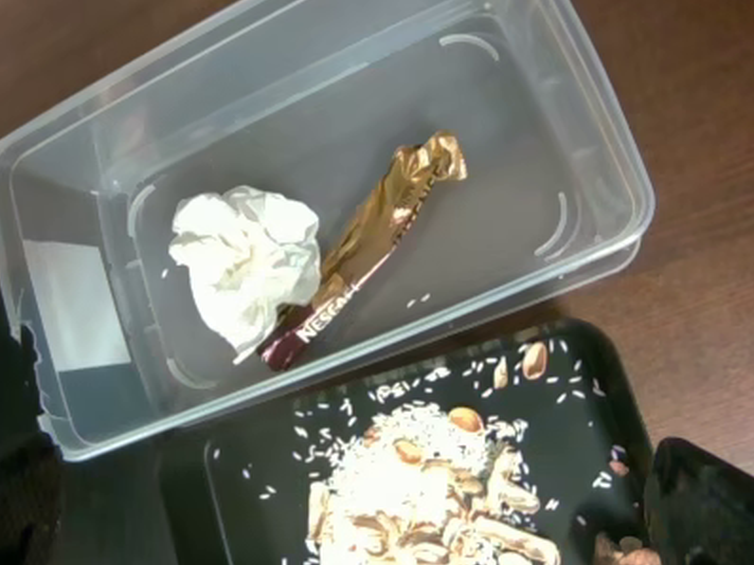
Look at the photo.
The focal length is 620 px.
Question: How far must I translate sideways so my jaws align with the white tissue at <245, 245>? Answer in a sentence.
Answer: For the fingers to line up with the white tissue at <245, 245>, the hand should shift 6.2 centimeters to the left.

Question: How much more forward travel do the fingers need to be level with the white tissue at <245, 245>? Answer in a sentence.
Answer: For the fingertips to be even with the white tissue at <245, 245>, the arm must advance 24.9 centimeters.

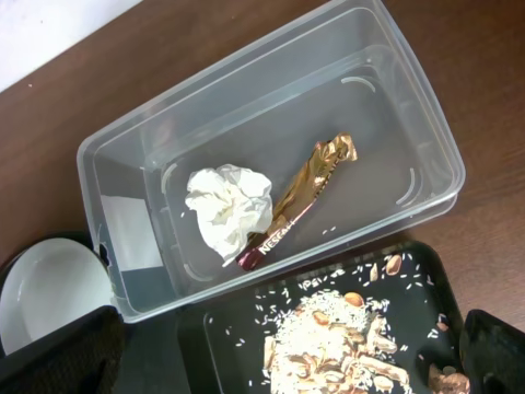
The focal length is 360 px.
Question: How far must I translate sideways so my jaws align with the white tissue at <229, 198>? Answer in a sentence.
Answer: For the fingers to line up with the white tissue at <229, 198>, the hand should shift 6.2 centimeters to the left.

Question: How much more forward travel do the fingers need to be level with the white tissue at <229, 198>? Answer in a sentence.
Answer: For the fingertips to be even with the white tissue at <229, 198>, the arm must advance 25.0 centimeters.

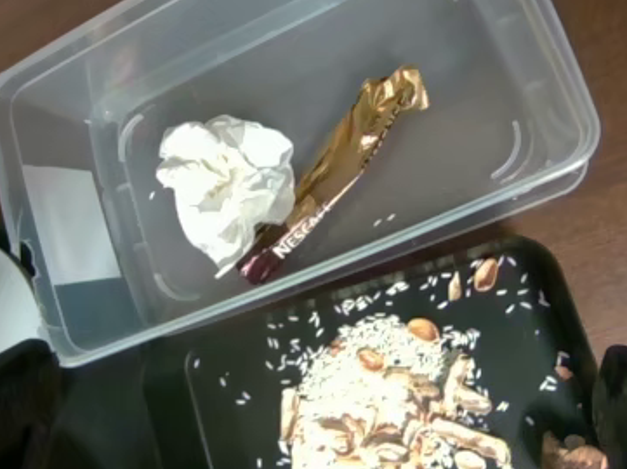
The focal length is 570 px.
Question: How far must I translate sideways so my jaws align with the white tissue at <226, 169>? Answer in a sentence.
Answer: For the fingers to line up with the white tissue at <226, 169>, the hand should shift 6.2 centimeters to the left.

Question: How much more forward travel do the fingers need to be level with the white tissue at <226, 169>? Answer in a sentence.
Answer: For the fingertips to be even with the white tissue at <226, 169>, the arm must advance 25.0 centimeters.

